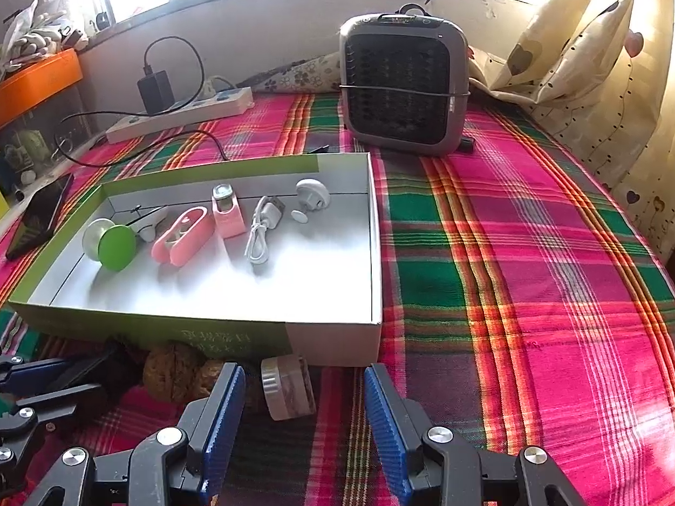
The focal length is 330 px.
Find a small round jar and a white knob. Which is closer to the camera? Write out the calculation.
Small round jar: at (287, 385), depth ~ 12.8 cm
White knob: at (312, 197), depth ~ 22.0 cm
Compare the depths: 12.8 < 22.0
Closer to the camera: small round jar
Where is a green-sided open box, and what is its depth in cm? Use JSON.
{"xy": [336, 329], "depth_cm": 12.9}
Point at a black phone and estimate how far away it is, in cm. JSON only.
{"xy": [42, 221], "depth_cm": 30.0}
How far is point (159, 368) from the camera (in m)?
0.138
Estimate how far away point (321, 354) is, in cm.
14.4
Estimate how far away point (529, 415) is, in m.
0.119
